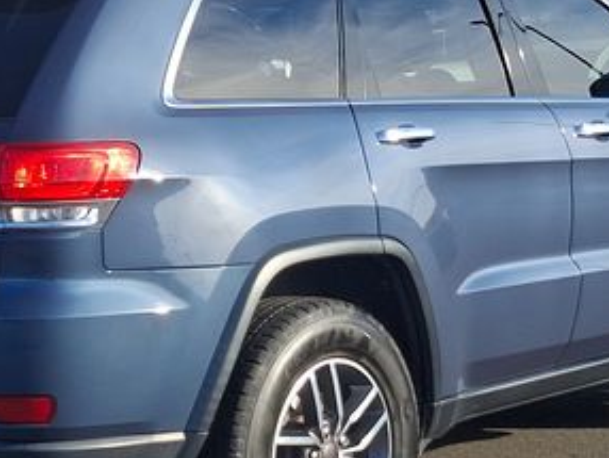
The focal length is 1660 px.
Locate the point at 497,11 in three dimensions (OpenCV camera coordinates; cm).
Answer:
(65, -73, 563)

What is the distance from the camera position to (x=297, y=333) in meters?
4.53

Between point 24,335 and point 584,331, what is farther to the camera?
point 584,331

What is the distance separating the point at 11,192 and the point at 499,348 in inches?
72.2

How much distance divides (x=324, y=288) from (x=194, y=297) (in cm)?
71

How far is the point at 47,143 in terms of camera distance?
162 inches

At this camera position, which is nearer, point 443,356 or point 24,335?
point 24,335

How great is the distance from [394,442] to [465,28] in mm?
1446

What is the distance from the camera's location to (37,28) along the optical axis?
440 cm

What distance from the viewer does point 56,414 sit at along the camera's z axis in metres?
4.11

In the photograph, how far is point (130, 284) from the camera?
164 inches

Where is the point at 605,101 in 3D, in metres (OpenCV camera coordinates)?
(1.06, -0.45, 5.87)

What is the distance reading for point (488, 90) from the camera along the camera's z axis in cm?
545

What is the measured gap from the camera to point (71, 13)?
14.4ft

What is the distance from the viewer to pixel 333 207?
4.64 metres

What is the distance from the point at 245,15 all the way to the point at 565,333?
159 centimetres

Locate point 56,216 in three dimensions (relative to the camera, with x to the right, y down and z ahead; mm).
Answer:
(-613, -32, 4099)

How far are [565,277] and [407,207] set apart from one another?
832mm

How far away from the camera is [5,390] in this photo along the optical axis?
4087mm

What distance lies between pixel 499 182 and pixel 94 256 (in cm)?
161

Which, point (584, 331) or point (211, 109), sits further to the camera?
point (584, 331)
